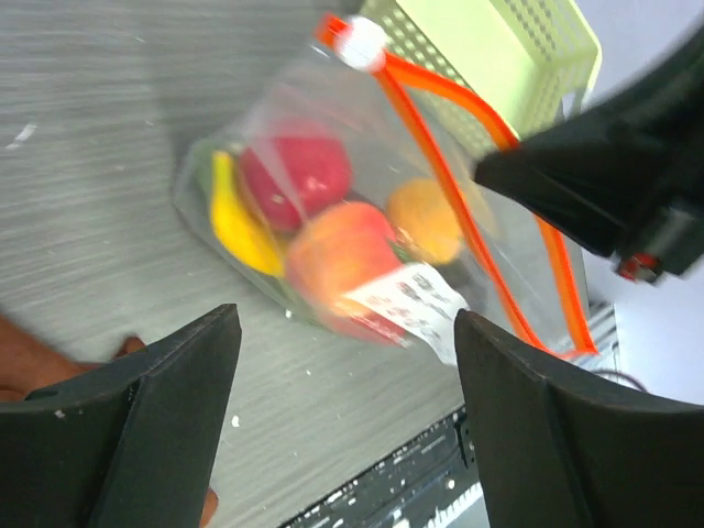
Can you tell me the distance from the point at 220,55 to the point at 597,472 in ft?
1.298

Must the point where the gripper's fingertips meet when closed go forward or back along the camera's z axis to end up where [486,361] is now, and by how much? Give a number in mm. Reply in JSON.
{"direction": "back", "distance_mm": 35}

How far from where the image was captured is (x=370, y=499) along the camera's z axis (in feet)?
1.512

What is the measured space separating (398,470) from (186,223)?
0.350m

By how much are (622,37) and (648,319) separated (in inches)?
17.30

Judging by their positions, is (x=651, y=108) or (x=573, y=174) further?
(x=573, y=174)

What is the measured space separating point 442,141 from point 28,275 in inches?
16.64

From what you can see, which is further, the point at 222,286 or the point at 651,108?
the point at 222,286

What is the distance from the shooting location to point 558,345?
2.124 ft

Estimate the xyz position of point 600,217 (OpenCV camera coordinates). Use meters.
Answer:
(0.116, -0.023, 0.200)

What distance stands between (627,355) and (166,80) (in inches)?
32.04

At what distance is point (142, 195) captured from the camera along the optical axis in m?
0.333

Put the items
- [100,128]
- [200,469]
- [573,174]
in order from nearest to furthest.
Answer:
[200,469] < [573,174] < [100,128]

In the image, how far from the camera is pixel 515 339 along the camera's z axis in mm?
111

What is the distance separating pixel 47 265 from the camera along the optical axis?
0.984 ft

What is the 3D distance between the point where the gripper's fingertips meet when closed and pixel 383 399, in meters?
0.347

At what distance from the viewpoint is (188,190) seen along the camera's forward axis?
352mm

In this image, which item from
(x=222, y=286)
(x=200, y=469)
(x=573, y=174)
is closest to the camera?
(x=200, y=469)

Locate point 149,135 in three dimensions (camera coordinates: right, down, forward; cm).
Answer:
(-15.9, -10.2, 33.5)

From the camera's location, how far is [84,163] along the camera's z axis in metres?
0.311

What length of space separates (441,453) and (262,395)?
9.98 inches

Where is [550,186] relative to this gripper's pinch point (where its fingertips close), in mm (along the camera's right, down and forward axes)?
(98, -55, 57)

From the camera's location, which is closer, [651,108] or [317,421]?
[651,108]

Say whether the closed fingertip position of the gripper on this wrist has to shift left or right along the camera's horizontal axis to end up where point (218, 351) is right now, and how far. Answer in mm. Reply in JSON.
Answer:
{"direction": "left", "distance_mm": 37}

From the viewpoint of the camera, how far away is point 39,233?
29.7cm

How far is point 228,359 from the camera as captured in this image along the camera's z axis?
136 millimetres

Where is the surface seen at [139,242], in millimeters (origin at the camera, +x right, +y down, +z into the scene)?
(-165, -18, 332)
